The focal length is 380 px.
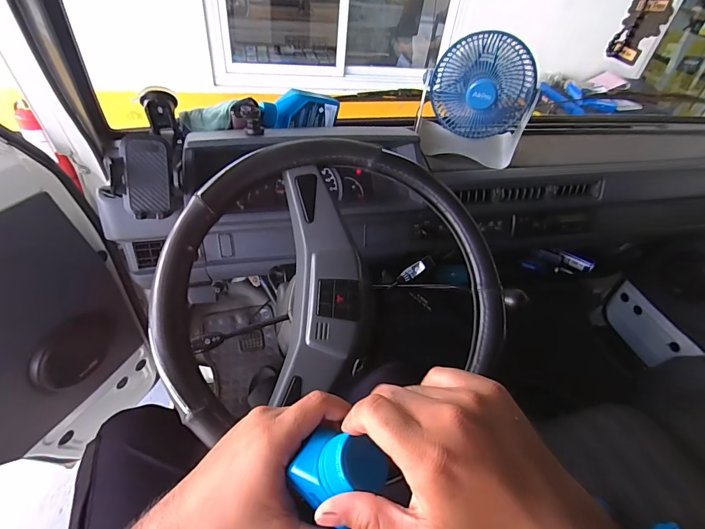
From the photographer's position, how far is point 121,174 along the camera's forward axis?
0.53 metres

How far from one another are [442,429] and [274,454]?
11.0 cm

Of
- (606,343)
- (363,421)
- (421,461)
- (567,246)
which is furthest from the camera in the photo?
(606,343)

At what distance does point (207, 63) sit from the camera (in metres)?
2.44

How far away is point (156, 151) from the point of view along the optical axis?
53.5 cm

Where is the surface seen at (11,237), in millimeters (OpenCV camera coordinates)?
(-563, -45, 635)

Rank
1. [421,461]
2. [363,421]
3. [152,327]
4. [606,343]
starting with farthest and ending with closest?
1. [606,343]
2. [152,327]
3. [363,421]
4. [421,461]

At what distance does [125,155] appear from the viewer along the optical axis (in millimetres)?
528

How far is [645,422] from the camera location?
2.131ft

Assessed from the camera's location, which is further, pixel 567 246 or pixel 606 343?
pixel 606 343

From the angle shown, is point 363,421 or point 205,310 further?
point 205,310

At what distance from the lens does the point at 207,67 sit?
2.47 meters

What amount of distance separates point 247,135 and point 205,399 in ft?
1.26

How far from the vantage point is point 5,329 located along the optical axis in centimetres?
66.1

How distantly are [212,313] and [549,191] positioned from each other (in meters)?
0.95

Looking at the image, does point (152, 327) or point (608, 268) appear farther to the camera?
point (608, 268)

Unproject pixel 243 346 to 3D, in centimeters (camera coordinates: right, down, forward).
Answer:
(-28.7, 21.7, 101.7)

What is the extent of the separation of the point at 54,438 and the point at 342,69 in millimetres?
2548

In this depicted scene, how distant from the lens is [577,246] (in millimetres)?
1031

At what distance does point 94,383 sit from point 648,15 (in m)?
1.15

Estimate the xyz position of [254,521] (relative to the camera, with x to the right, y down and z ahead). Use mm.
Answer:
(-60, 156, 234)

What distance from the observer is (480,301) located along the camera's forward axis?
0.47m

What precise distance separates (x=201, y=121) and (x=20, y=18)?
0.953 feet
